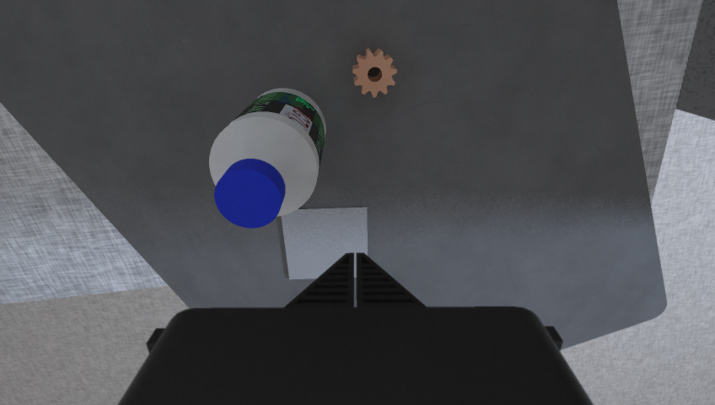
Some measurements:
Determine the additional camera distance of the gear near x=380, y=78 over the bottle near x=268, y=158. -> 6.3 centimetres.
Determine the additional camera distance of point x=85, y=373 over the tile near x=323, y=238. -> 130.4 centimetres.
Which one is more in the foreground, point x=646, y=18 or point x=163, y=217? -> Point x=646, y=18.
